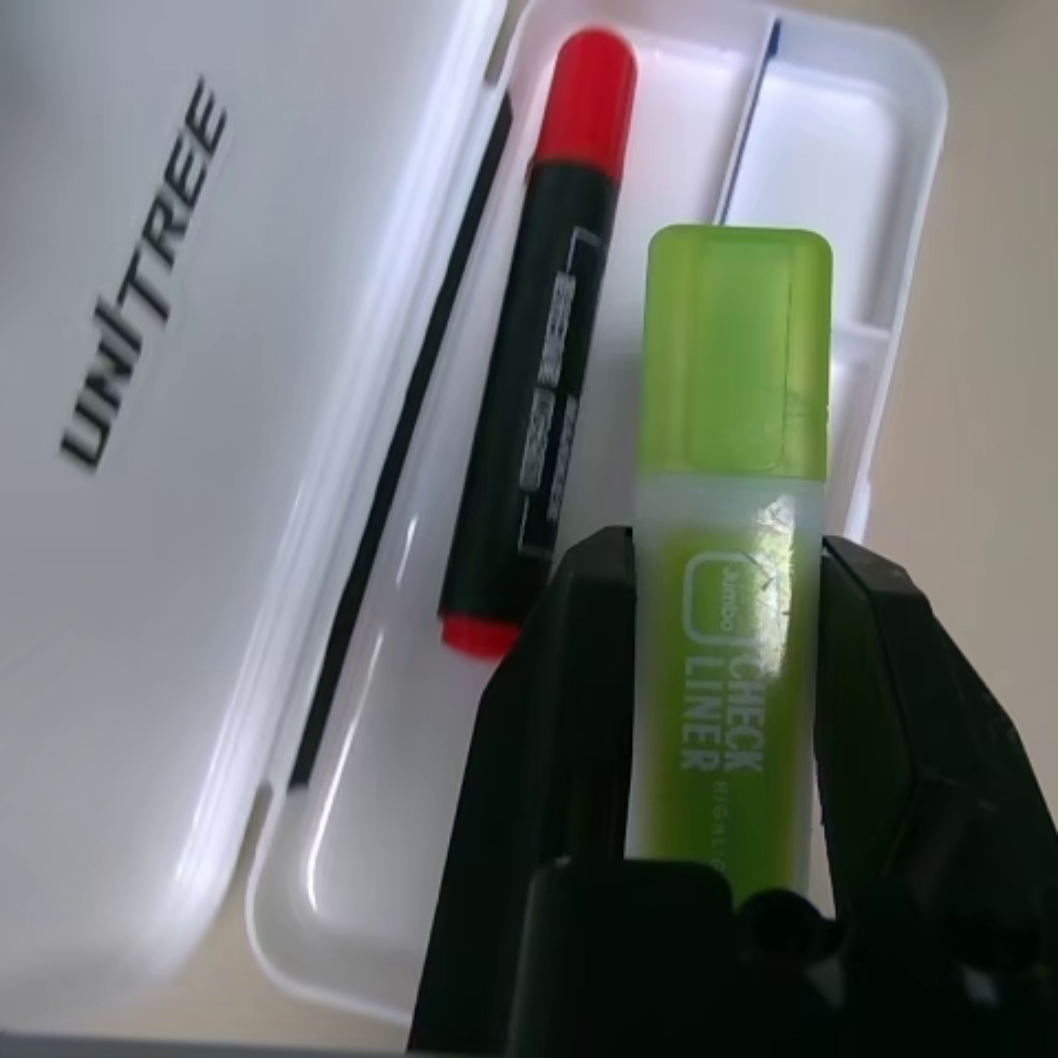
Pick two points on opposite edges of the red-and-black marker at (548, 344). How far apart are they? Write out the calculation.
True span ≈ 1.7 cm
Opposite edges: (496, 334), (587, 353)
Span in pixels = √((587 - 496)² + (353 - 334)²) = 93 px
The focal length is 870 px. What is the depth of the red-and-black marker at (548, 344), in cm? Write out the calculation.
Distance from the camera = focal length · true span / span in pixels = 870 · 1.7 / 93 = 15.9 cm
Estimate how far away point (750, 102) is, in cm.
17.2
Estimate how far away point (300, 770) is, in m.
0.153
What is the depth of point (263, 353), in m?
0.137
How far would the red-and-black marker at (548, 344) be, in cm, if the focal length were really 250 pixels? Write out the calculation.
Distance from the camera = focal length · true span / span in pixels = 250 · 1.7 / 93 = 4.6 cm
